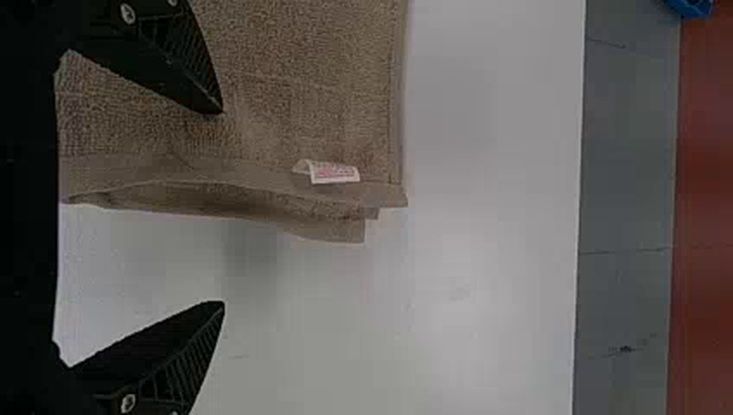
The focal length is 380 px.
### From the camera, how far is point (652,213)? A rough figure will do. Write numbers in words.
one hundred sixty-one centimetres

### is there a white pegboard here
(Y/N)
N

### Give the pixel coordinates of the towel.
(294,95)

